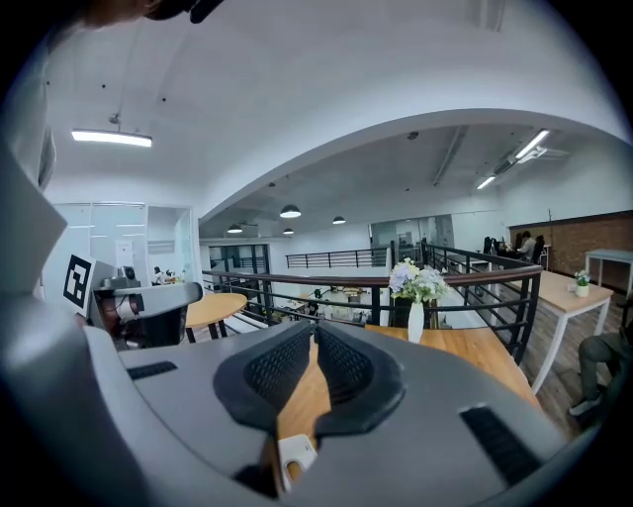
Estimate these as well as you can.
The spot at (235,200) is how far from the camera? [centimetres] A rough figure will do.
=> 221 centimetres
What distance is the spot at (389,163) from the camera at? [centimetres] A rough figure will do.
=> 380 centimetres
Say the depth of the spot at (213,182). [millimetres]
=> 2442 millimetres
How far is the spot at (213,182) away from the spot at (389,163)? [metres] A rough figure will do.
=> 4.56 metres
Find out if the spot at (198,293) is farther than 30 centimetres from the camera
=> No
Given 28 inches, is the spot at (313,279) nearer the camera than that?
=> No
